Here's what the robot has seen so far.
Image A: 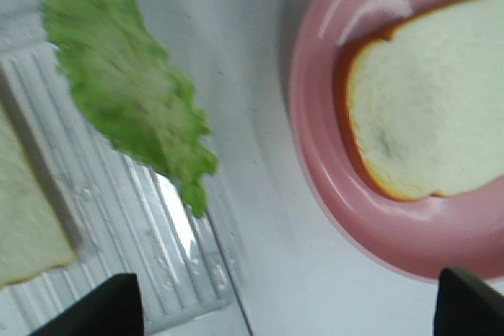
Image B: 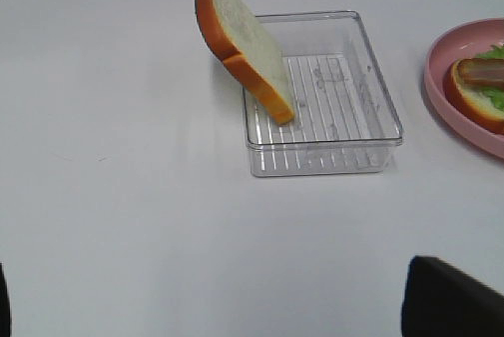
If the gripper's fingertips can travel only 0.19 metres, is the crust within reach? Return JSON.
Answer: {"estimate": false}
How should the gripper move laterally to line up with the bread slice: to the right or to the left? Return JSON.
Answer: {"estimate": "right"}
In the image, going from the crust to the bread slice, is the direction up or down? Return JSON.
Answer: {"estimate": "up"}
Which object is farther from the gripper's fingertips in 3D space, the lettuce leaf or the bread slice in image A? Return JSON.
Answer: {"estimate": "bread slice"}
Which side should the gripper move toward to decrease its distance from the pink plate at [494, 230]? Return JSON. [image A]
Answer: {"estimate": "right"}
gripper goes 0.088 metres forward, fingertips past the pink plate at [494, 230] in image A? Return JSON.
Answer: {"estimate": false}
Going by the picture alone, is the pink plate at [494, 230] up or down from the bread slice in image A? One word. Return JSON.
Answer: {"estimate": "down"}
